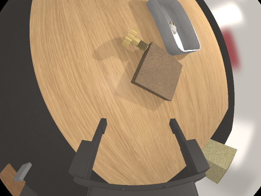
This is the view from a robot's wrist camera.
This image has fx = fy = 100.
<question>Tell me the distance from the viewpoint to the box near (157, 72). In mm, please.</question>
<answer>204 millimetres</answer>
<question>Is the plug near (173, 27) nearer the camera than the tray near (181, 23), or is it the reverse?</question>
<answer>the plug</answer>
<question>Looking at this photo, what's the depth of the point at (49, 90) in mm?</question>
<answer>159 millimetres</answer>
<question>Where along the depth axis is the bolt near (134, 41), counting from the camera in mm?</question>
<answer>176 millimetres</answer>
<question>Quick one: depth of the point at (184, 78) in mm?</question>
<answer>268 millimetres</answer>
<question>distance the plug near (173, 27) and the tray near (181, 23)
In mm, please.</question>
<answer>106 millimetres</answer>
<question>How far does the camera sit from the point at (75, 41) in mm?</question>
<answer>166 millimetres</answer>
